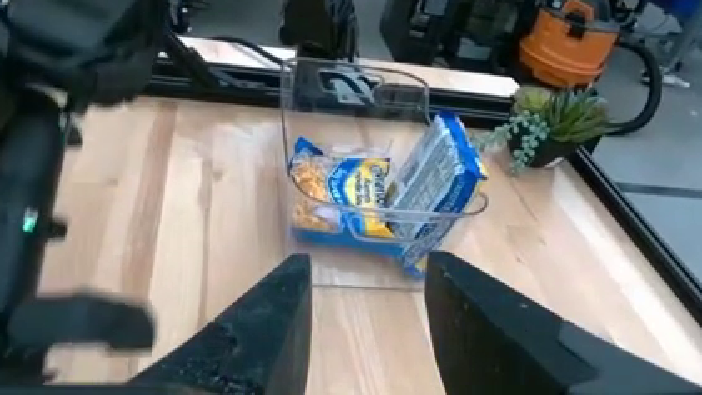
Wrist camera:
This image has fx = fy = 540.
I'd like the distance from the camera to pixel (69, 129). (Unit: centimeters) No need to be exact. Somewhere near 28 cm.
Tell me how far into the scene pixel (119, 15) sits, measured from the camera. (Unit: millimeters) The camera is 272 mm from pixel (119, 15).
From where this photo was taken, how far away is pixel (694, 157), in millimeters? Maybe 2852 mm.
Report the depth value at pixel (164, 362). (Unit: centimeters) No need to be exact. That's 6 cm.
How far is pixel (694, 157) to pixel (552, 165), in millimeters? About 2577 mm, straight-line.
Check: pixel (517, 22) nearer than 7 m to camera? yes
